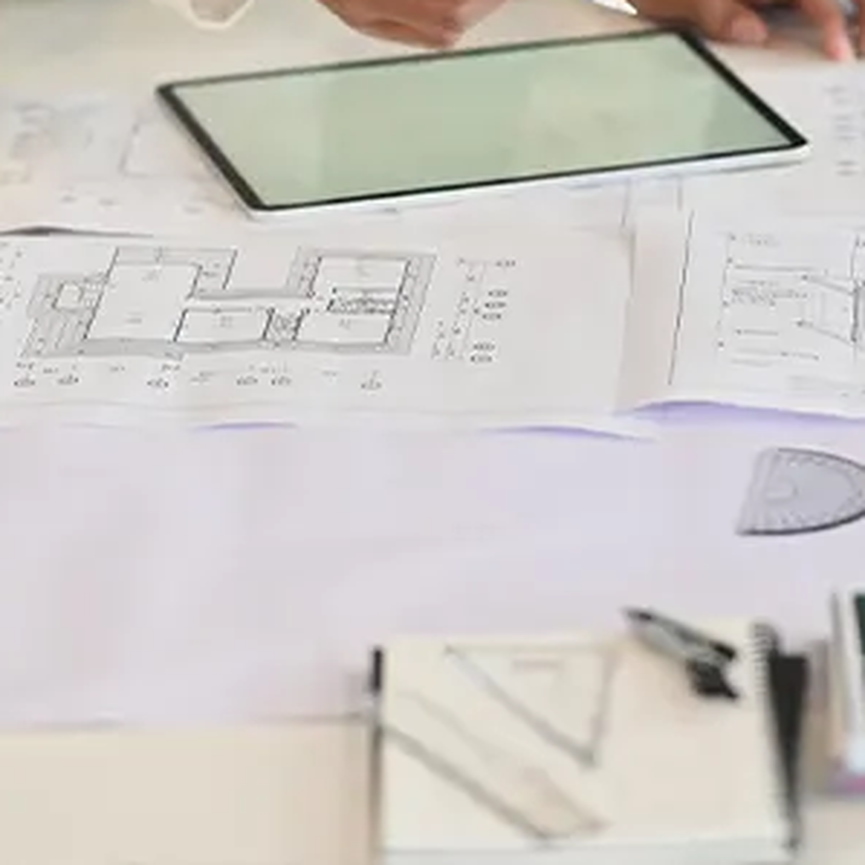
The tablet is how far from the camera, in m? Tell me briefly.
Measured from the camera, the tablet is 1.67 m away.
